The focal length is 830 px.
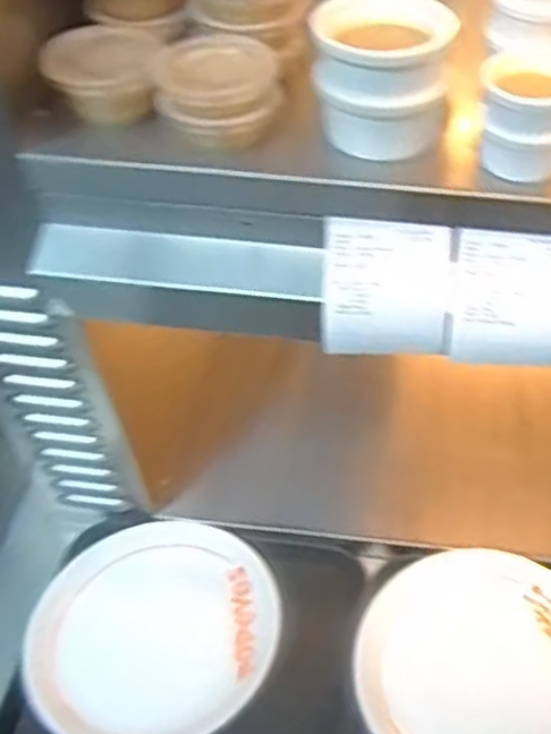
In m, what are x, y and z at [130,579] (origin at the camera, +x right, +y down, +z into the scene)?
(-0.131, 0.201, 0.798)

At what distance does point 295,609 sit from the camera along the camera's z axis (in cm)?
76.9

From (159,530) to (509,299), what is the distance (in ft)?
1.512

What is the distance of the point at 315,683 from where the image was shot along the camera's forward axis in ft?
2.332

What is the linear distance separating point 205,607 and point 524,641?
29.6 centimetres

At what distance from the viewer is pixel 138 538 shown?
2.680 ft

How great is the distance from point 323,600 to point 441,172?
40.4 cm

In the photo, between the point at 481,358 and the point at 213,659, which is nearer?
the point at 481,358

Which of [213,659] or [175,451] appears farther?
[175,451]

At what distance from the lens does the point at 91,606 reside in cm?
78.3

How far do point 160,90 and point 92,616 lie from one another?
480 mm

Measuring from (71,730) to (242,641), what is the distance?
155 mm

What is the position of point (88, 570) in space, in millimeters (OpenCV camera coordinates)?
(-169, 192, 803)

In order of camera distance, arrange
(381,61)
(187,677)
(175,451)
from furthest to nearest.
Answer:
(175,451)
(187,677)
(381,61)

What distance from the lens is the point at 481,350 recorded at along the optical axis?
51.0cm

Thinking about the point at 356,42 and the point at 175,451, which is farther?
the point at 175,451

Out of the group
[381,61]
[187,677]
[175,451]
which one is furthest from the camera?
[175,451]

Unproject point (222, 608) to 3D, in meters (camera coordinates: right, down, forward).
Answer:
(-0.046, 0.228, 0.783)

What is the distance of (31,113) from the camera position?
1.824ft

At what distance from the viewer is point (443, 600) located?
0.732m

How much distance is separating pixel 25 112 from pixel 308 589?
47.2 centimetres

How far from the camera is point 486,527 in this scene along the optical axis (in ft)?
2.608

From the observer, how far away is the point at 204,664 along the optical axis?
0.752 m
